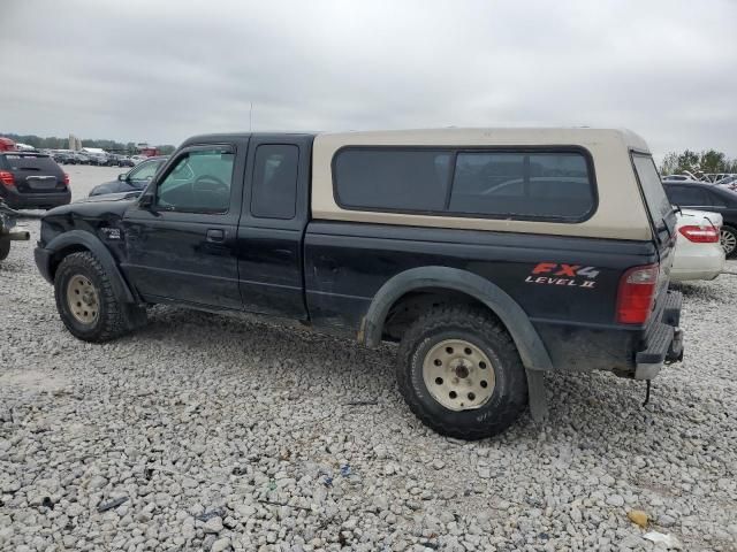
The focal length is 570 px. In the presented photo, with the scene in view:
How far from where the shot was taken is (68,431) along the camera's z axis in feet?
11.9

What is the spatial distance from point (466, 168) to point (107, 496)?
9.12 ft

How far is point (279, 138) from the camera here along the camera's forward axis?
425cm

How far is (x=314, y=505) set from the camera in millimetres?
3004

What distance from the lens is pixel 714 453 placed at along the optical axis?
3.64 m

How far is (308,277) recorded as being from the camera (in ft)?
13.3

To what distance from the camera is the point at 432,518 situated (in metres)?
2.93

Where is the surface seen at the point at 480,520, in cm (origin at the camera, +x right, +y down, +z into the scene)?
(58, 126, 294)

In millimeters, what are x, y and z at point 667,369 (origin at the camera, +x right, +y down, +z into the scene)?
(2639, 829, 5039)

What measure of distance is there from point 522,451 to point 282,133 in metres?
2.79

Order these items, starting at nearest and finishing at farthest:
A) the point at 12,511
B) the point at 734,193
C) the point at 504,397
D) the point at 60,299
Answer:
the point at 12,511 → the point at 504,397 → the point at 60,299 → the point at 734,193

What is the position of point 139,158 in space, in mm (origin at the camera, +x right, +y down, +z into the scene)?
(-19953, -10303, 49812)

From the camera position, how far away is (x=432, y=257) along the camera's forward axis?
3580mm

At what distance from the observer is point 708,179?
99.4 ft

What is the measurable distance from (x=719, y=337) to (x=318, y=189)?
4753mm

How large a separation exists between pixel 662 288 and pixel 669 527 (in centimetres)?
153

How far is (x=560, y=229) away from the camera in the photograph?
329 cm

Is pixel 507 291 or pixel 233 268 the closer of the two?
pixel 507 291

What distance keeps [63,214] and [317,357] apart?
268 cm

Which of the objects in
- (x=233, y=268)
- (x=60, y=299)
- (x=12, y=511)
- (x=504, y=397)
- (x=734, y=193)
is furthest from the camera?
(x=734, y=193)

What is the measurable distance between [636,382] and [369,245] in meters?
2.67

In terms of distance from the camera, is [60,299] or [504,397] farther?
[60,299]

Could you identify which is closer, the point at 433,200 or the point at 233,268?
the point at 433,200
